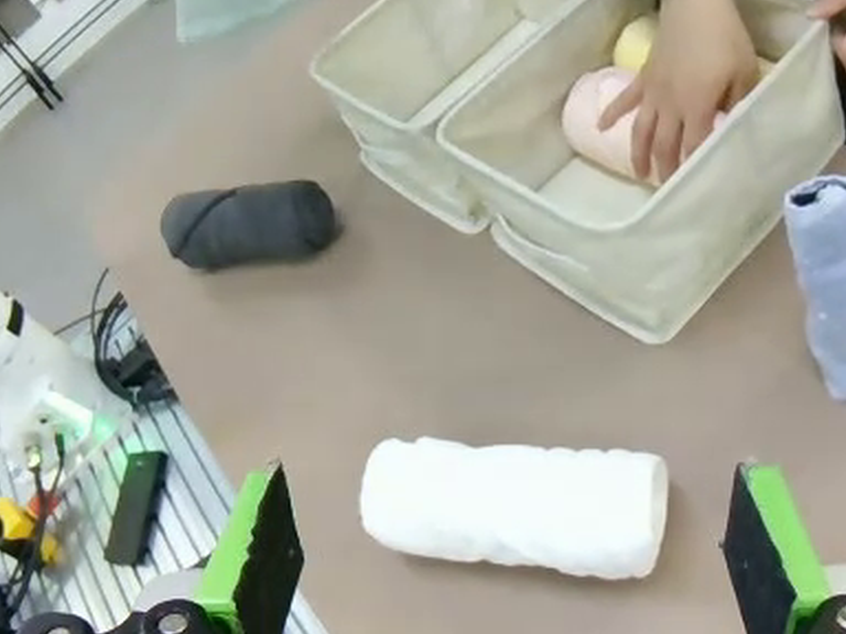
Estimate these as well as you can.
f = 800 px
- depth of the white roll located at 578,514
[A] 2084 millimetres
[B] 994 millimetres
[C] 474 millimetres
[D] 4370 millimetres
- C
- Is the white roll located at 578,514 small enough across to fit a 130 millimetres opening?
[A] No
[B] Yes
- B
